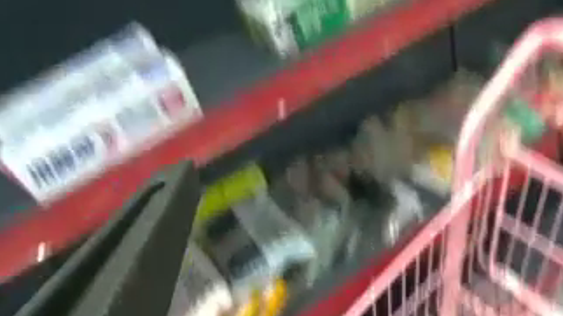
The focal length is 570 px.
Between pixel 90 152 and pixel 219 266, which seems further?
pixel 219 266

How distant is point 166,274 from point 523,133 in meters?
1.064

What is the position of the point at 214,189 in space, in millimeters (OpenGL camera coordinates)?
(-121, -60, -1084)

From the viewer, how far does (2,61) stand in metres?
0.878

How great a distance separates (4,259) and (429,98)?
2.917ft

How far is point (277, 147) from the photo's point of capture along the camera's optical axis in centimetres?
113.9

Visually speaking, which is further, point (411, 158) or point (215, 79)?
point (411, 158)

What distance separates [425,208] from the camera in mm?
1014

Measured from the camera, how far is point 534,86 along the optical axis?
115.5 cm

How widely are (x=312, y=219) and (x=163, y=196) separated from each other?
0.890 m

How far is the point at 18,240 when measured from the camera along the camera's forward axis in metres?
0.640

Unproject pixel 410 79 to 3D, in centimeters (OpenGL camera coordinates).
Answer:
(27.2, 16.7, -121.6)

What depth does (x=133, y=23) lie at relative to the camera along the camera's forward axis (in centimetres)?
92.7

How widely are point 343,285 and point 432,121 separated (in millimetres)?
404

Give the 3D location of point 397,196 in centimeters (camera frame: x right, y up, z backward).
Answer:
(20.9, -7.0, -102.6)

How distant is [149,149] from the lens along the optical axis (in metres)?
0.671

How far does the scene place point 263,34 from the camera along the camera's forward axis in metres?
0.743

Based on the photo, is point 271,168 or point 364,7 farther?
point 271,168

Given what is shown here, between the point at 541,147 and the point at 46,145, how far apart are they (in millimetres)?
860

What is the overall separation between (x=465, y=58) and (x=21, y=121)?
36.34 inches

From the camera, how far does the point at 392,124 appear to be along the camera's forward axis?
46.27 inches
